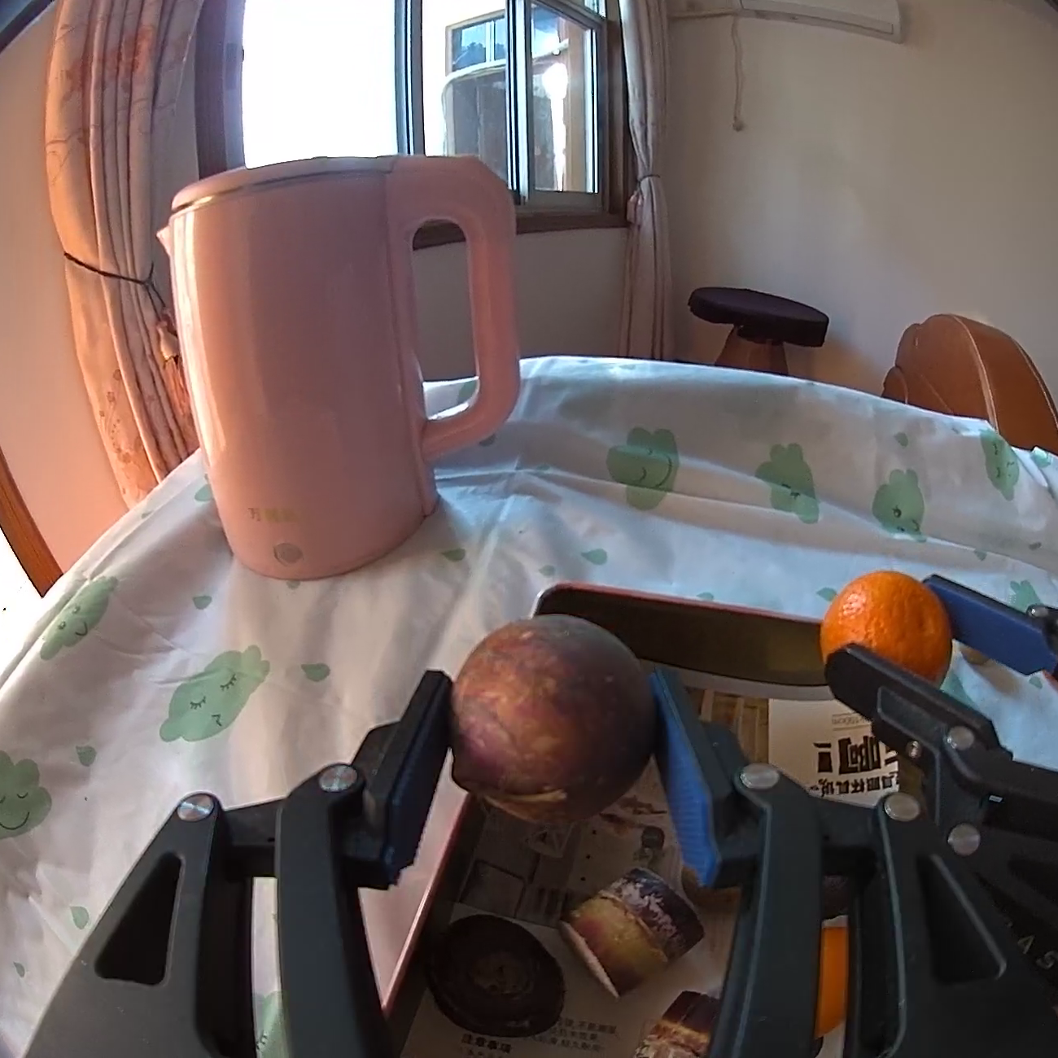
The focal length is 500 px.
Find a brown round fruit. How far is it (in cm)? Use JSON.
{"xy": [552, 710], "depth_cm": 9.0}
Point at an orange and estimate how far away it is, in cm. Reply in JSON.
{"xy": [886, 611], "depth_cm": 11.7}
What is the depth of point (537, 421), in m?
0.316
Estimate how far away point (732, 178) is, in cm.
170.4
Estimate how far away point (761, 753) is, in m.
0.172
